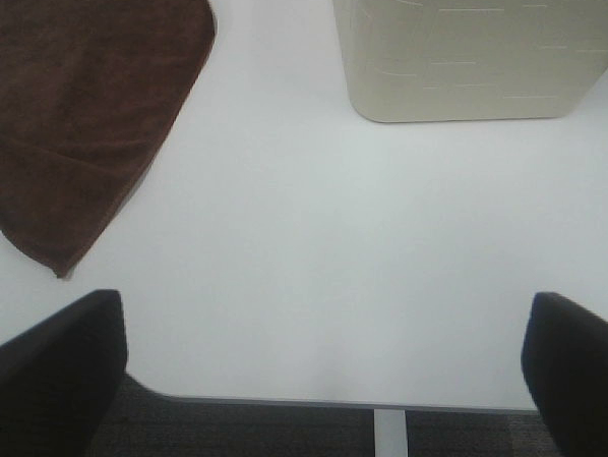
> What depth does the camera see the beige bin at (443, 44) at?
Approx. 37.2 centimeters.
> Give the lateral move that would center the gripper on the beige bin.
Right 9.2 centimeters.
